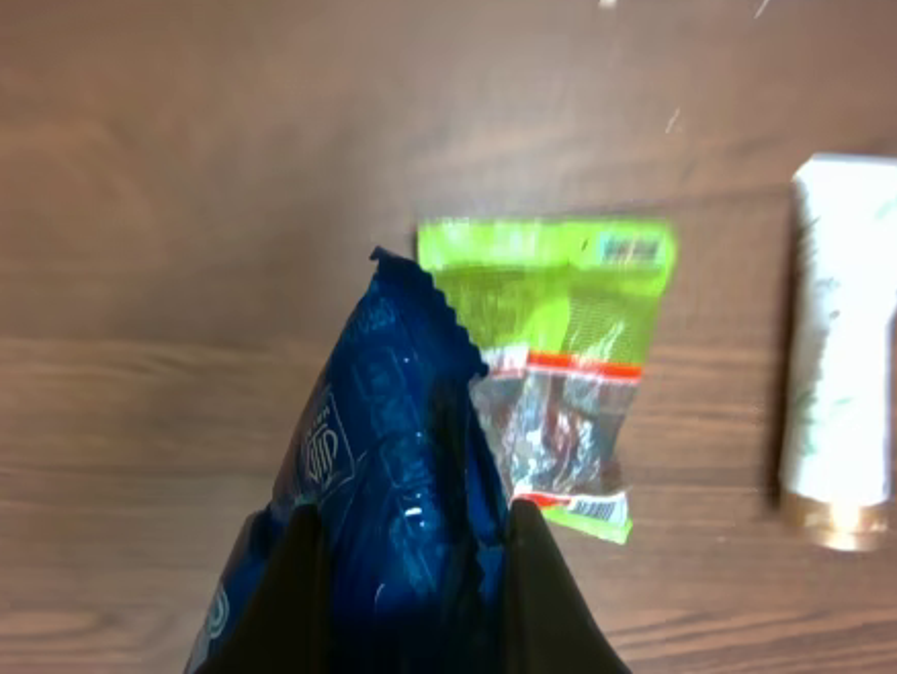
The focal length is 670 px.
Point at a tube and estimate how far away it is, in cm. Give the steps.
Pixel: (883, 205)
Endpoints: (791, 525), (895, 161)
Size in pixels = √((895 − 791)² + (525 − 161)²) = 379 px
Real size ≈ 21.3 cm
Depth = focal length × real size ÷ size in pixels = 670 × 21.3 ÷ 379 = 37.7 cm
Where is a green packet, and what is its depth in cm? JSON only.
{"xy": [551, 283], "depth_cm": 35.5}
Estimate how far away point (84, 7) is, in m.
0.361
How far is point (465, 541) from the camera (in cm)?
7.7
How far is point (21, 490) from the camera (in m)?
0.382
